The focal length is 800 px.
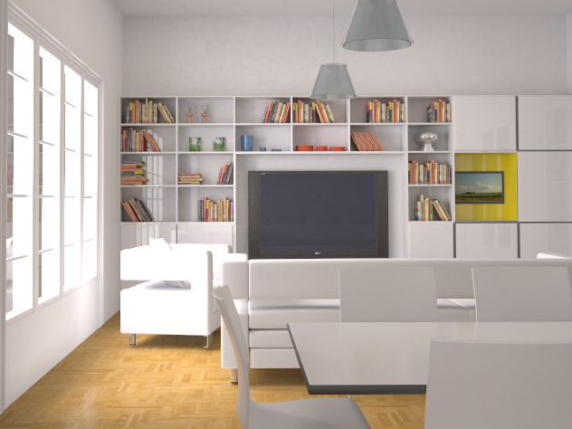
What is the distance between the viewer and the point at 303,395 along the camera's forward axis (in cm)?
528

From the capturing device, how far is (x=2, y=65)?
466 centimetres

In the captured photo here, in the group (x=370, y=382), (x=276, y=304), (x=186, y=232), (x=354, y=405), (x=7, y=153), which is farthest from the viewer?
(x=186, y=232)

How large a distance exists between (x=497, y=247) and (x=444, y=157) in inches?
47.8

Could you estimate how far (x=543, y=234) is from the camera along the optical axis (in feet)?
31.0

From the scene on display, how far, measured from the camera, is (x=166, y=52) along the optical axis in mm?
9576

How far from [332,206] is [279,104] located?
4.47ft

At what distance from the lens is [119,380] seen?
5.65 m

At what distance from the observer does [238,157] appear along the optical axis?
956 centimetres

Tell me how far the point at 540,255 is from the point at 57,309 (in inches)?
148

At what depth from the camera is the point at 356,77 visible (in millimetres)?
9705

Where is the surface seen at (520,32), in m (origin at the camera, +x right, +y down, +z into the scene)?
(2.85, -2.22, 9.79)

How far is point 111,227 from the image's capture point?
8.71 meters

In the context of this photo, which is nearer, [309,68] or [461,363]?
[461,363]

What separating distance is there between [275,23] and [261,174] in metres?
1.85

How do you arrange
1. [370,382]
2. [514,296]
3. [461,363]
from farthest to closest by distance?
1. [514,296]
2. [370,382]
3. [461,363]

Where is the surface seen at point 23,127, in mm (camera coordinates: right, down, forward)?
(-1790, -595, 5382)

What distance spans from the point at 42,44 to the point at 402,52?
17.1 feet

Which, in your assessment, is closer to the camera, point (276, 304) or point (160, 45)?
point (276, 304)

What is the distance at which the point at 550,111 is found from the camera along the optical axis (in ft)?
30.9

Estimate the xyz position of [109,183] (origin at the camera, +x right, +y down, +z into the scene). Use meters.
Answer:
(-1.90, -0.33, 8.53)

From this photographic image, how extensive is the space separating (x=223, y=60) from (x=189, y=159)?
1.28m

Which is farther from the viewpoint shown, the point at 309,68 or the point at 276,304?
the point at 309,68
